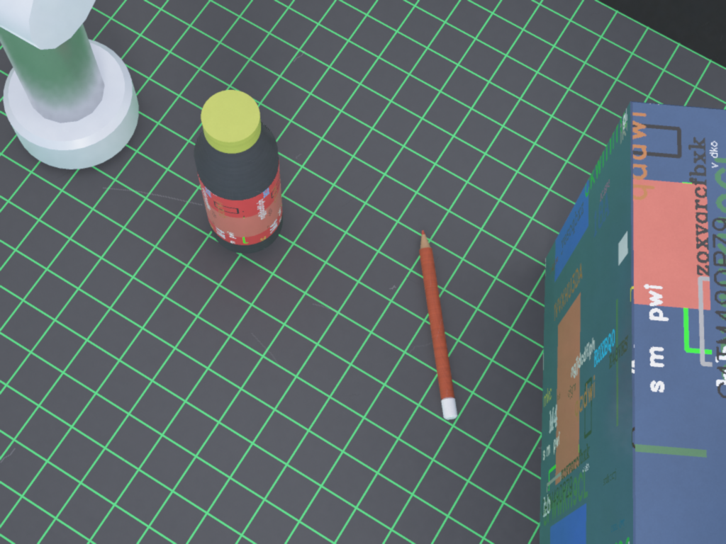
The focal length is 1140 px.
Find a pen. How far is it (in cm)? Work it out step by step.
Pixel: (437, 330)
Endpoints: (423, 230), (450, 418)
Span in the image = sqrt((450 - 423)**2 + (418 - 230)**2) = 190 px
Actual span ~ 12.0 cm
Depth = focal length * actual span / span in the image = 1140 * 12.0 / 190 = 72.0 cm
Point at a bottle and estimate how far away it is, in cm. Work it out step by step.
Pixel: (239, 173)
Endpoints: (199, 180), (278, 163)
Span in the image = sqrt((278 - 199)**2 + (180 - 163)**2) = 81 px
Actual span ~ 4.4 cm
Depth = focal length * actual span / span in the image = 1140 * 4.4 / 81 = 61.9 cm
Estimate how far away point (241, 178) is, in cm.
60.6
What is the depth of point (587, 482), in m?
0.539
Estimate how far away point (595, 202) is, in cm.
57.3
